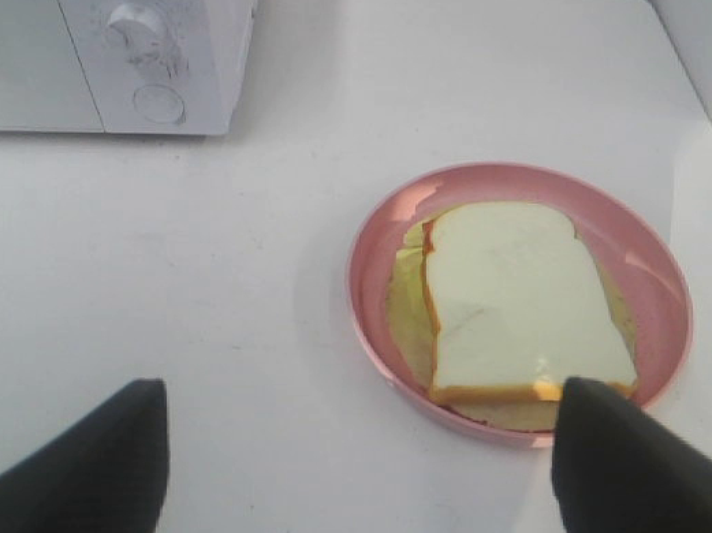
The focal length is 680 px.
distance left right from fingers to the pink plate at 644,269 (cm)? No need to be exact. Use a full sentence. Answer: The left-right offset of the pink plate at 644,269 with respect to the end effector is 19 centimetres right.
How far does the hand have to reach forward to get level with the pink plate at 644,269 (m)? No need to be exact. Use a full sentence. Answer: Ignoring sideways offset, the pink plate at 644,269 is ahead of the fingertips along the gripper's axis by 0.31 metres.
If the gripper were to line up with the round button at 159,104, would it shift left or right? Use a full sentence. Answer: The lateral correction needed for the round button at 159,104 is to the left.
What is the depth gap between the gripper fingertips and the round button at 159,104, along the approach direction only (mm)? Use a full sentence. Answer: The approach-axis offset between the TCP and the round button at 159,104 is 404 millimetres.
